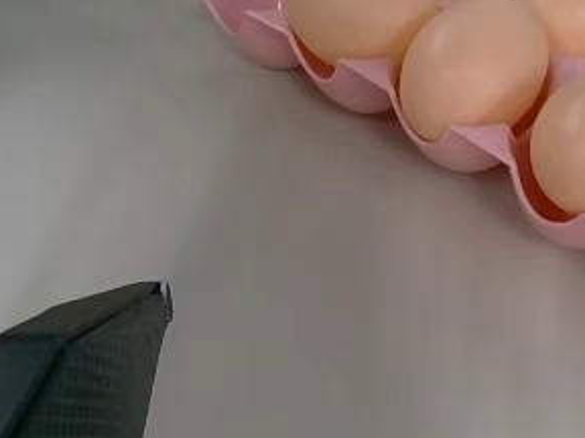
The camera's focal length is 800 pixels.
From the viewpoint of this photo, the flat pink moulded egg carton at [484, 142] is 22.2 centimeters away.
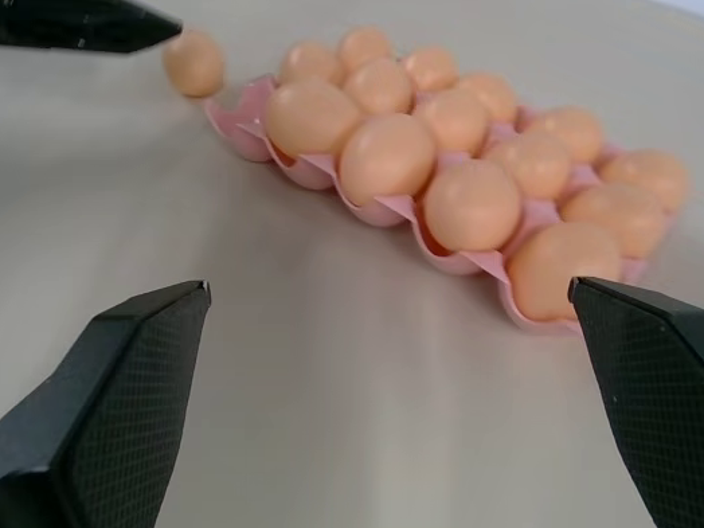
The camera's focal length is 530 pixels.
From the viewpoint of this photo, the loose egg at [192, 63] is 30.7 centimeters away.
